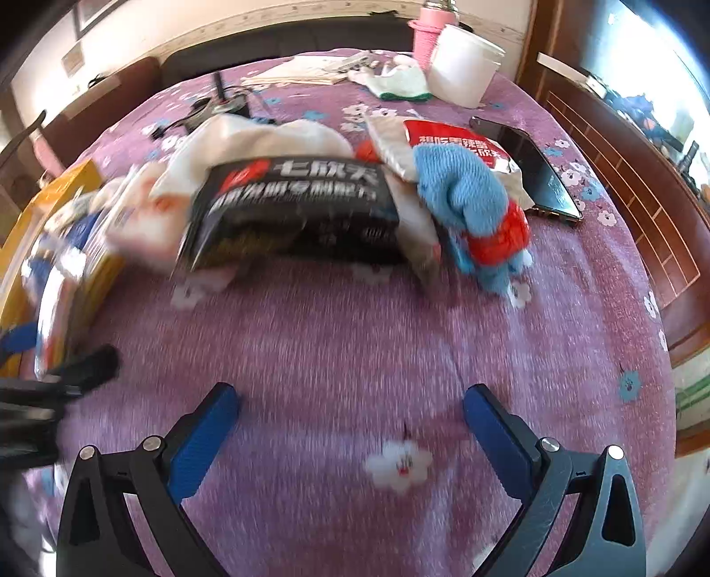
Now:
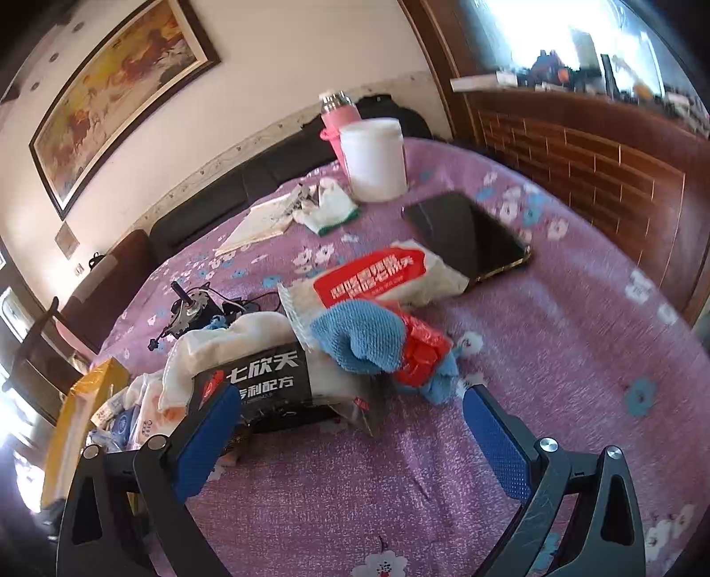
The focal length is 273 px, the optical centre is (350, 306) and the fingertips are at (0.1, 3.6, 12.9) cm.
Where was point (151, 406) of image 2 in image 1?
[139, 191]
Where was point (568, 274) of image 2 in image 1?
[606, 255]
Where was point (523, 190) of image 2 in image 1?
[588, 172]
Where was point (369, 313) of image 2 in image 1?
[482, 169]
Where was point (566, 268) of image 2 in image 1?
[606, 250]
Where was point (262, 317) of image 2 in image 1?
[324, 130]
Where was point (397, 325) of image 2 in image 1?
[503, 196]
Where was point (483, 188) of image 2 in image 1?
[553, 147]
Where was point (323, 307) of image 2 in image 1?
[411, 146]
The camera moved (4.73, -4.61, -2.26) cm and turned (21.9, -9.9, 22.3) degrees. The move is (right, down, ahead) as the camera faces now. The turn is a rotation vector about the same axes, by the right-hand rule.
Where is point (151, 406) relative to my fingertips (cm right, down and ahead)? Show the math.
In image 1: (139, 191)
Lens distortion: too large to triangulate
Depth by eye ≈ 14.5 cm
Right of the camera ≈ -14.1 cm
Down from the camera ≈ 7.1 cm
Offset = (right, down, depth) - fingertips = (-14.1, 7.1, 14.5) - (0.1, 3.6, 12.9) = (-14.2, 3.5, 1.6) cm
Is that point where the fingertips would close? no
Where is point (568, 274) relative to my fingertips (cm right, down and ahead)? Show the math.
In image 1: (606, 255)
Lens distortion: too large to triangulate
Depth by eye ≈ 15.1 cm
Right of the camera ≈ 15.8 cm
Down from the camera ≈ -2.3 cm
Offset = (right, down, depth) - fingertips = (15.8, -2.3, 15.1) - (0.1, 3.6, 12.9) = (15.7, -5.9, 2.2) cm
Is that point where the fingertips would close? no
